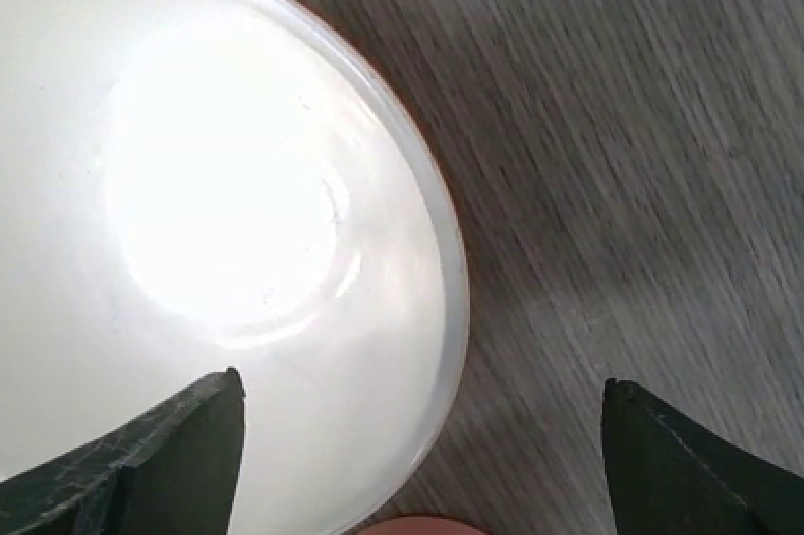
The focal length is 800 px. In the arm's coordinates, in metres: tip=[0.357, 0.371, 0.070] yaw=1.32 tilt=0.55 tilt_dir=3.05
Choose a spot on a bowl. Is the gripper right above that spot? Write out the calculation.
Bowl: at (127, 180)
Where the gripper would land: (419, 396)
Gap right in the picture ~ -0.070 m
Gap up in the picture ~ 0.032 m
Picture right, in the arm's axes = (cos(yaw), sin(yaw)) = (cos(1.32), sin(1.32)) = (0.248, 0.969)
Picture up, in the arm's axes = (-sin(yaw), cos(yaw)) = (-0.969, 0.248)
Move = gap right * picture right + gap up * picture up = -0.070 * (0.248, 0.969) + 0.032 * (-0.969, 0.248) = (-0.048, -0.060) m
Goal = tip + move = (0.357, 0.371) + (-0.048, -0.060) = (0.309, 0.311) m
Distance to move = sqrt((-0.048)**2 + (-0.060)**2) = 0.077 m
Lined up (within 0.02 m)? 0.077 >= 0.02, so no
